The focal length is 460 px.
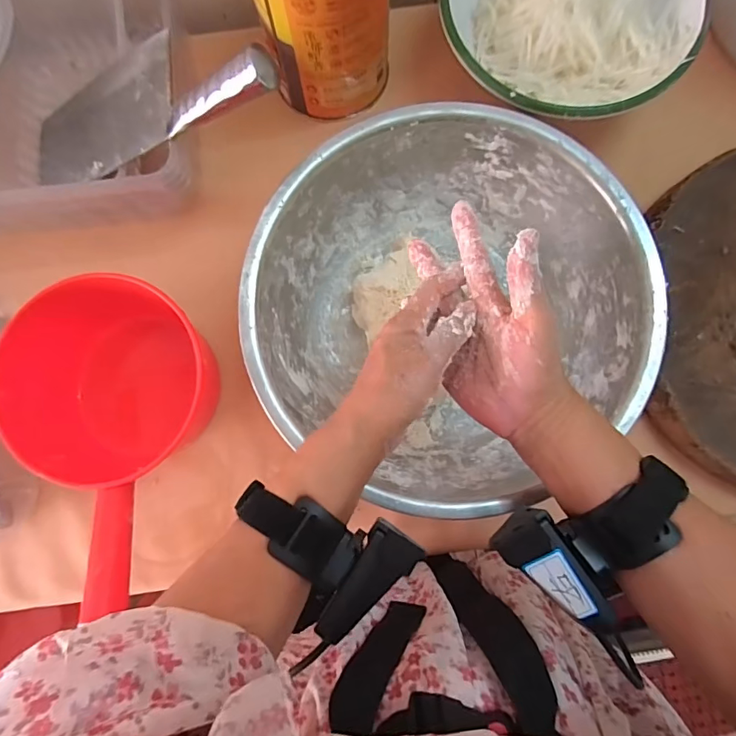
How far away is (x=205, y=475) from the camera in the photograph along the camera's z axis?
469mm

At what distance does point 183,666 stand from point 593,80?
544mm

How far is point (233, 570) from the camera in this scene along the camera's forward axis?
23.8cm

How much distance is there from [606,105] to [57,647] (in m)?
0.533

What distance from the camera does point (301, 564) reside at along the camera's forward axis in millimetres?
255

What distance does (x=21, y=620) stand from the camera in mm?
737

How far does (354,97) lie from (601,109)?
0.241 m

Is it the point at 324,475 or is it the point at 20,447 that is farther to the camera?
the point at 20,447

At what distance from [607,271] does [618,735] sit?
0.344 metres

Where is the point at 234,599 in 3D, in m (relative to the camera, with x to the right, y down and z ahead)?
(-0.068, 0.117, 0.234)

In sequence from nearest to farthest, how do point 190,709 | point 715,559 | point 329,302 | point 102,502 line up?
1. point 190,709
2. point 715,559
3. point 102,502
4. point 329,302

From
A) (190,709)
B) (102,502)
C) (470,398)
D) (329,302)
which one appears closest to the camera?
(190,709)

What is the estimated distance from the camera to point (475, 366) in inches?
12.46

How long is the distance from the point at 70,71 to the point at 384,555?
0.608m

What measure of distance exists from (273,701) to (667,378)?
0.427m

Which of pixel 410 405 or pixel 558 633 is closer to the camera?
pixel 410 405

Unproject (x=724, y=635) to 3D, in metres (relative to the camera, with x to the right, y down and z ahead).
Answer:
(0.176, 0.132, 0.228)

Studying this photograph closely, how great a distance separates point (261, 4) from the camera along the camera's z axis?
0.396 m

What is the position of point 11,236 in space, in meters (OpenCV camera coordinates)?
(-0.384, -0.141, 0.497)

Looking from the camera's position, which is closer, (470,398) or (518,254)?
(518,254)

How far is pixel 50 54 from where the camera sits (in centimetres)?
50.2

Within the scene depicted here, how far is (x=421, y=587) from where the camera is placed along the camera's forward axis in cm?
40.7

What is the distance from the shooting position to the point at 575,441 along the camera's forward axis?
0.273m
